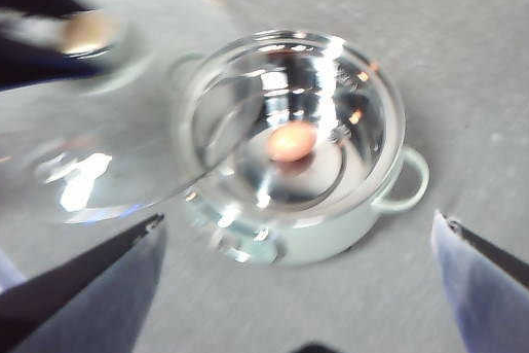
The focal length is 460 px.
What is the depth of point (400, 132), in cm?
45.5
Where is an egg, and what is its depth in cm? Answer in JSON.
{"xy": [291, 143], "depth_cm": 52.1}
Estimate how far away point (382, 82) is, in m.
0.48
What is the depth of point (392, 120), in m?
0.46
